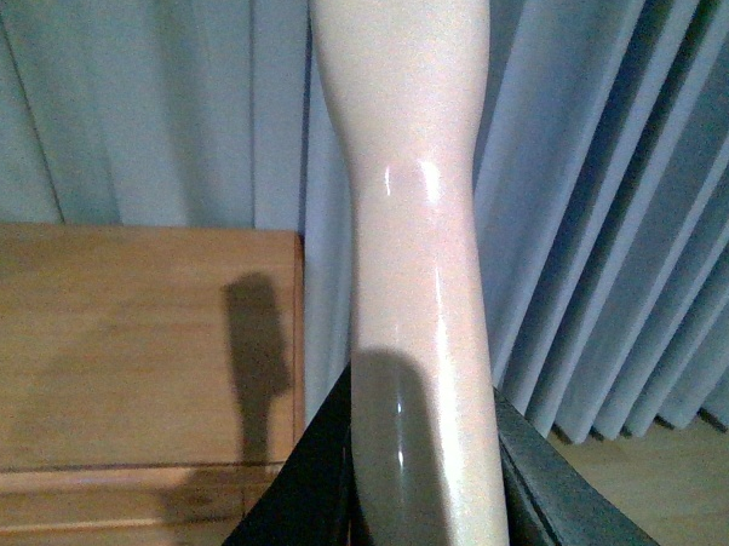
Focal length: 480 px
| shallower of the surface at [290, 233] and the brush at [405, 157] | the brush at [405, 157] |
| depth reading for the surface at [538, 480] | 0.07 meters |
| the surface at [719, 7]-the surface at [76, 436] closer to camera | the surface at [76, 436] |
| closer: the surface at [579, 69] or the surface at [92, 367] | the surface at [92, 367] |
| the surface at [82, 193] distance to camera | 0.67 meters |
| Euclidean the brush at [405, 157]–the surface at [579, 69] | 0.65 meters |
